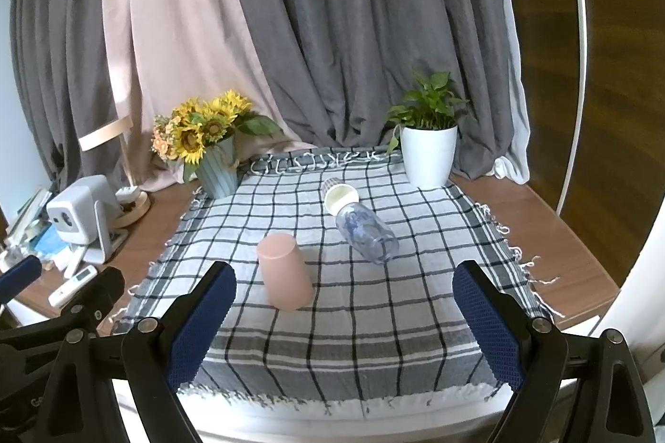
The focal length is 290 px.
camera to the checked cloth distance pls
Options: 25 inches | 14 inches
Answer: 14 inches
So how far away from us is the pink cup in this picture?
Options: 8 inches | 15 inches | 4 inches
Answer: 15 inches
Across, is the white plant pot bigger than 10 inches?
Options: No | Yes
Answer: No
